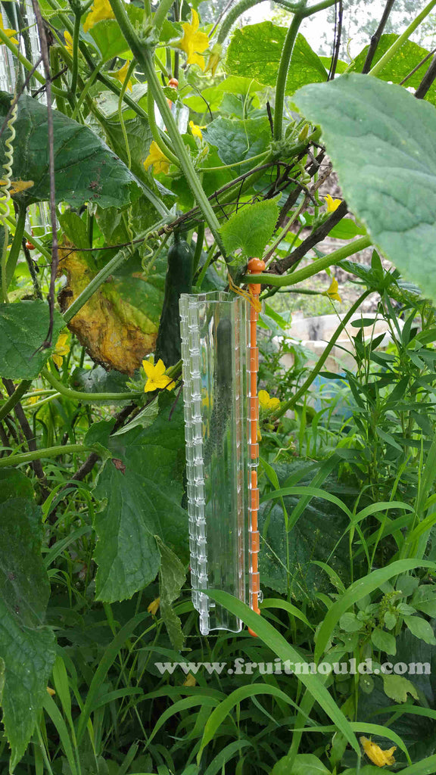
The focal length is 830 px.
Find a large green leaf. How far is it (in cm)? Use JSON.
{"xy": [141, 505], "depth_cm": 70.4}
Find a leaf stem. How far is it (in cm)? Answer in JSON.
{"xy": [284, 73], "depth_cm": 65.7}
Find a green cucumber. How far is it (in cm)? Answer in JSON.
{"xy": [172, 302], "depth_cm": 73.8}
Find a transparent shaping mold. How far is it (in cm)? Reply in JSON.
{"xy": [217, 449], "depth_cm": 62.8}
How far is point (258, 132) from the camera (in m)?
0.852
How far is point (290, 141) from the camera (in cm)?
72.9
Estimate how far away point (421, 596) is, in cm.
68.6
